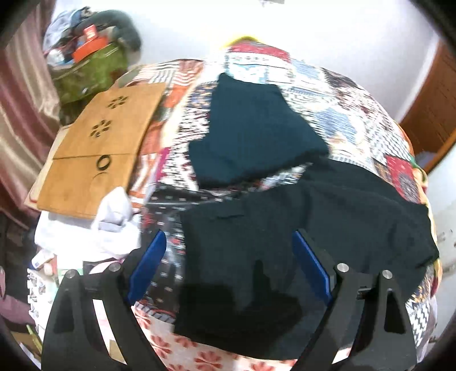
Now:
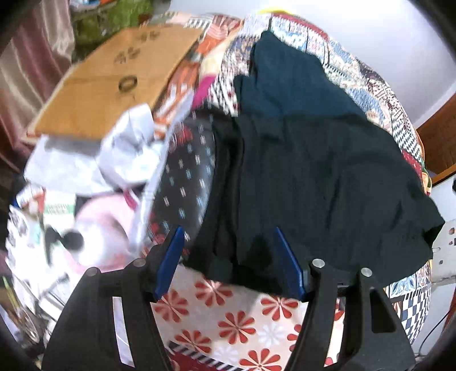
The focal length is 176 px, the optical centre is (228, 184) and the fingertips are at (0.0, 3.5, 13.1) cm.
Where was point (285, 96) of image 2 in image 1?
[241, 148]
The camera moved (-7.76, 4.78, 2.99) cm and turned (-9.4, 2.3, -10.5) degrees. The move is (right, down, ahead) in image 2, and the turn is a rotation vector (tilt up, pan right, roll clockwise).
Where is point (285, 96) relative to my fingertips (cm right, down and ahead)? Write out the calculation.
In image 1: (241, 148)
Lens distortion: too large to triangulate
Depth by eye ≈ 27.1 cm
Right of the camera ≈ 10.0 cm
Down from the camera ≈ -15.6 cm
Offset = (right, down, depth) - fingertips = (10.0, -15.6, 27.1) - (0.0, 3.5, 13.1) = (10.0, -19.1, 14.0) cm
Between the fingers? no
